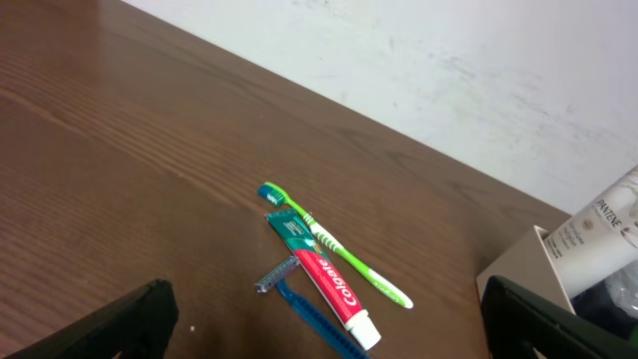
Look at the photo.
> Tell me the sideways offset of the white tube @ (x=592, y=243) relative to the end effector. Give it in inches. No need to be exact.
right 9
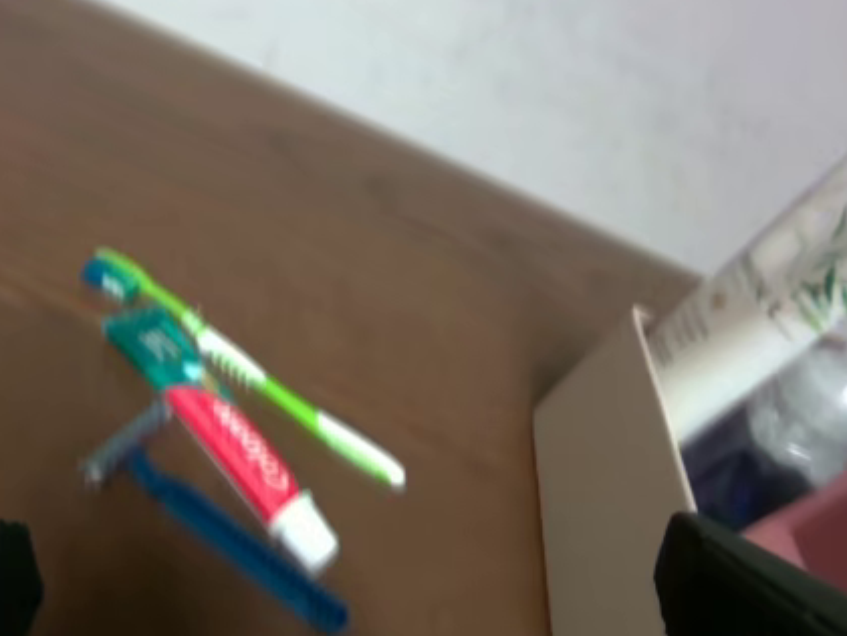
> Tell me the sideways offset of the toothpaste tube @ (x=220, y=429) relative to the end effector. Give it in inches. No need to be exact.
left 2
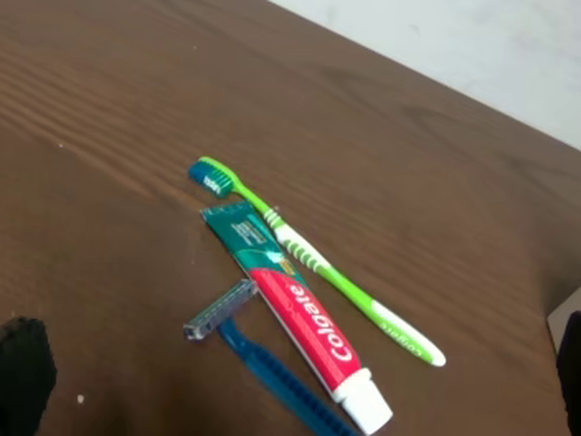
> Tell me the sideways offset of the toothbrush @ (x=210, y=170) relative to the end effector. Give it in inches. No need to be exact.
left 2
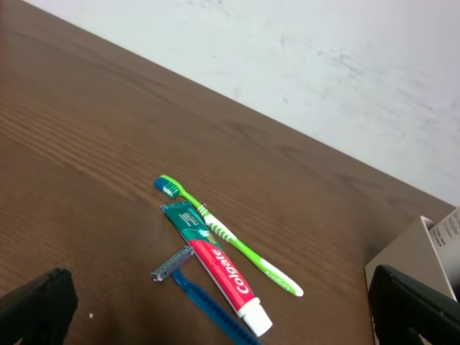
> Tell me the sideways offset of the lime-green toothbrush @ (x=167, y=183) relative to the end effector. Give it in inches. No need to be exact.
left 2
